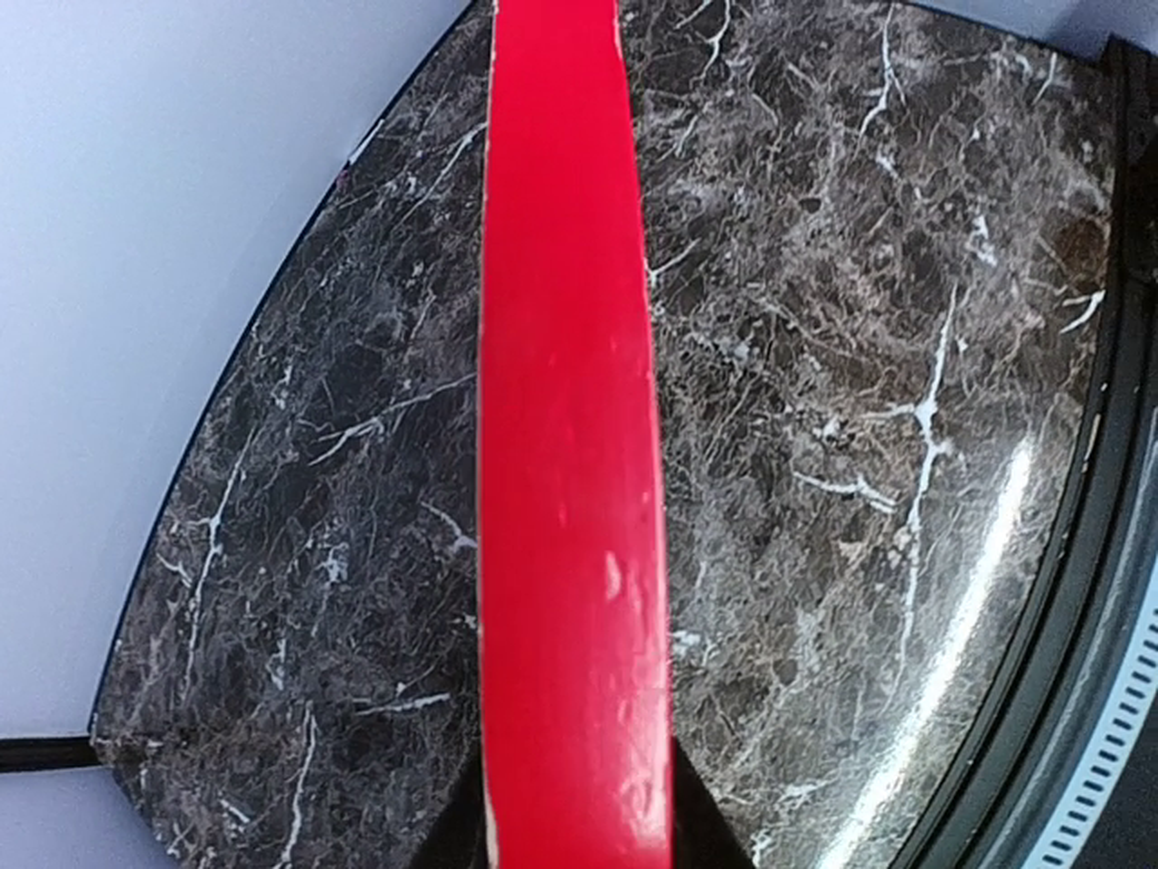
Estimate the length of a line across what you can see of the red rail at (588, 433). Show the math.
Physical size ≈ 2.2 cm
Opposite edges: (479, 437), (660, 432)
Size in pixels = √((660 - 479)² + (437 - 432)²) = 181 px
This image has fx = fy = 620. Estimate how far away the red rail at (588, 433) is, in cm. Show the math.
Distance from the camera = focal length × physical size / size in pixels = 620 × 2.2 / 181 = 7.5 cm
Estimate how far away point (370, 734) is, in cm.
42.2
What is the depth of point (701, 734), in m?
0.353
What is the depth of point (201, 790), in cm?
45.8
